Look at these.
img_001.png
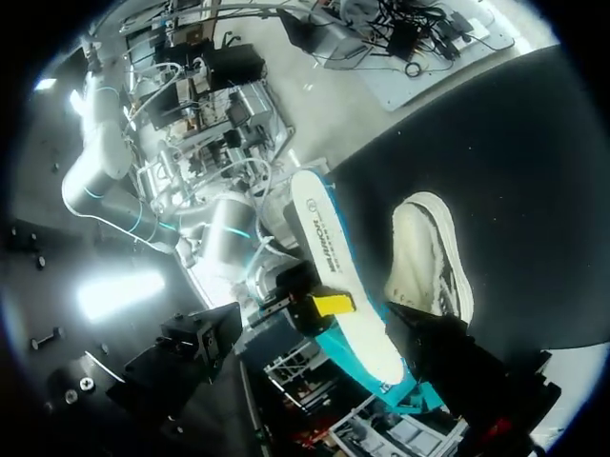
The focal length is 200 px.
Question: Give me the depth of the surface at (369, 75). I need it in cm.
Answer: Around 74.0 centimetres.

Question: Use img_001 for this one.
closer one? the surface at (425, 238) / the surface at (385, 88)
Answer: The surface at (425, 238).

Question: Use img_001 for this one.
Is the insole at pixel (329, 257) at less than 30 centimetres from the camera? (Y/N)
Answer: Y.

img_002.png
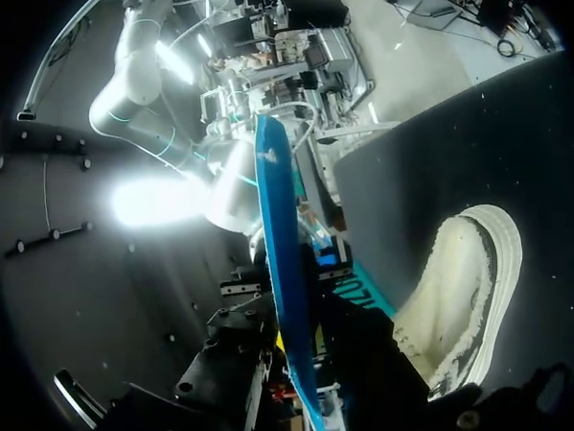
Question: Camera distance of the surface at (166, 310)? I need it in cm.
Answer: Around 210.0 centimetres.

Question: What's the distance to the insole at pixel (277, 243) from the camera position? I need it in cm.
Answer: Around 6.9 centimetres.

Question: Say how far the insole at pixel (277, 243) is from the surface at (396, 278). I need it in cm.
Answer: Around 36.0 centimetres.

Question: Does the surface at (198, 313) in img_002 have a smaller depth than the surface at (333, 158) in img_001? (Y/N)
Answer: N.

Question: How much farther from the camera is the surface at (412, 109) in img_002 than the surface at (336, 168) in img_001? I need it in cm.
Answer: 57.7 centimetres.

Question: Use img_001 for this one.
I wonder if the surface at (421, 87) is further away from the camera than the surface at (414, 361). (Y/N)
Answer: Y.

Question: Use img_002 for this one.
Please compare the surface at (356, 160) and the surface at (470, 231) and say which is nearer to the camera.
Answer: The surface at (470, 231).

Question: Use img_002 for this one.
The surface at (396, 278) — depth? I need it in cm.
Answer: Around 33.7 centimetres.

